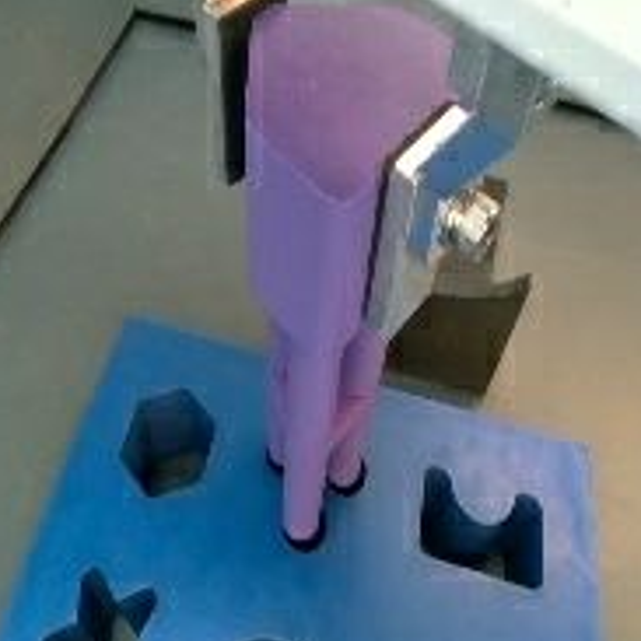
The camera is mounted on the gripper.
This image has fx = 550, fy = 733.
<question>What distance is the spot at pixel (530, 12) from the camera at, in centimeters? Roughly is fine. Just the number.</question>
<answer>7</answer>
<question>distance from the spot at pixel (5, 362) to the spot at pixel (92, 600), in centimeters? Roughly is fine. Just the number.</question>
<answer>15</answer>
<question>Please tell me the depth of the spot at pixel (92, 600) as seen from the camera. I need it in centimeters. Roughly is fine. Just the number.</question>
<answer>22</answer>
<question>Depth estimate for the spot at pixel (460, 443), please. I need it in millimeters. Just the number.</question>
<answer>252</answer>
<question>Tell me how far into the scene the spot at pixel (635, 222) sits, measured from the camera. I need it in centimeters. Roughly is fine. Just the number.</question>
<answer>40</answer>
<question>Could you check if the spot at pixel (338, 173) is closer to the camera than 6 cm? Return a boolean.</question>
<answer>False</answer>
